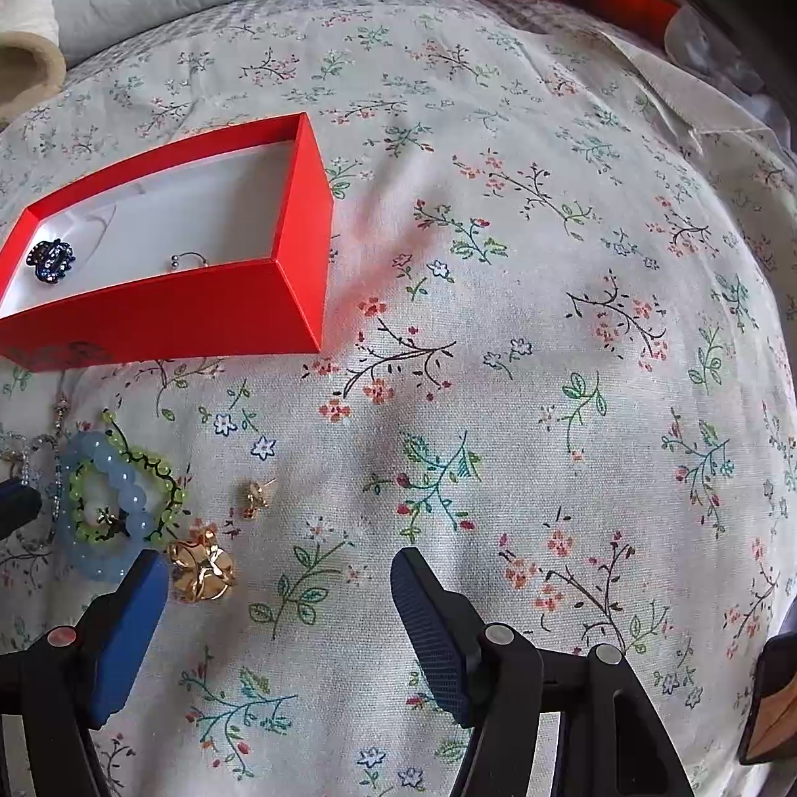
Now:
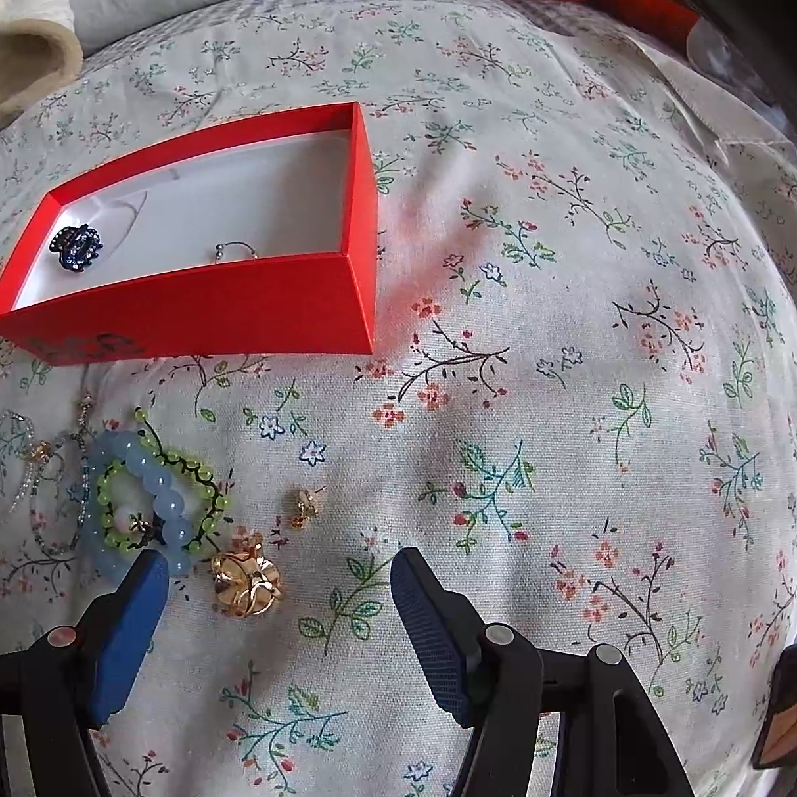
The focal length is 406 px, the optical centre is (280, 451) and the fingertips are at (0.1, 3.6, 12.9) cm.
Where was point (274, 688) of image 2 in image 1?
[227, 671]
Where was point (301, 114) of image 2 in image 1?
[254, 127]
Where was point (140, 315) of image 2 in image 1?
[104, 323]
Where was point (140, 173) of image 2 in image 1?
[112, 188]
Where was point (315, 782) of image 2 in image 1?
[271, 765]
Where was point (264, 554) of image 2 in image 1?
[218, 543]
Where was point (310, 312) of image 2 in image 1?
[255, 315]
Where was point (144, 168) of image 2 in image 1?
[115, 182]
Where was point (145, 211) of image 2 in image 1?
[114, 224]
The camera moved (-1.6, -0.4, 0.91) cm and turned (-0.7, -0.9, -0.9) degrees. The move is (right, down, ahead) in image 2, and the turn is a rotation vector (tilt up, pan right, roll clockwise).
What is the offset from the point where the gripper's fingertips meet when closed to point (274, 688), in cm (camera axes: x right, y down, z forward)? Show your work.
Same point in image 1: (227, 671)
Lens distortion: too large to triangulate
Depth by eye: about 12.3 cm
Right of the camera: about -0.2 cm
Down from the camera: about 8.1 cm
From the fingertips = (right, down, depth) - fingertips = (-0.2, 8.1, 12.3) - (0.1, 3.6, 12.9) = (-0.3, 4.5, -0.6) cm
Would the fingertips close on that exact spot? no
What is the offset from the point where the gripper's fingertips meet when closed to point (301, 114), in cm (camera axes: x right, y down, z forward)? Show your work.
Same point in image 1: (254, 127)
Lens distortion: too large to triangulate
Depth by eye: about 12.3 cm
Right of the camera: about 0.9 cm
Down from the camera: about -13.8 cm
From the fingertips = (right, down, depth) - fingertips = (0.9, -13.8, 12.3) - (0.1, 3.6, 12.9) = (0.8, -17.4, -0.6) cm
Would the fingertips close on that exact spot? no
